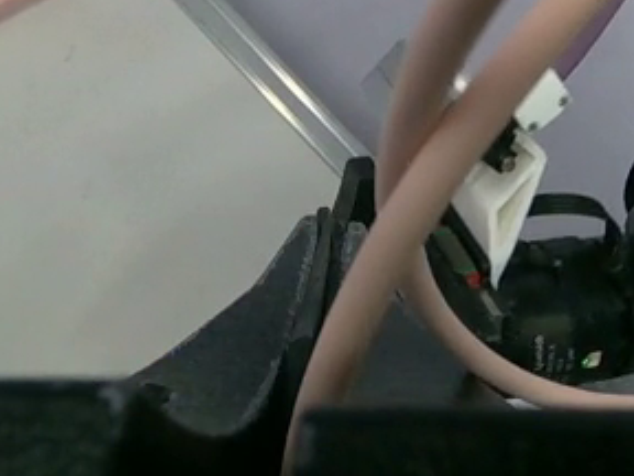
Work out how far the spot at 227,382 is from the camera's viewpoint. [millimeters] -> 82 millimeters
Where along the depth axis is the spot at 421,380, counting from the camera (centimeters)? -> 8.2 centimeters
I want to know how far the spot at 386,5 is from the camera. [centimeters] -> 75.1 centimeters
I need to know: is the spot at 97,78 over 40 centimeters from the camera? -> Yes
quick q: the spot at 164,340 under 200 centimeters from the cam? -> Yes
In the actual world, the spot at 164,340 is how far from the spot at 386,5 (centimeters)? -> 34.7 centimeters
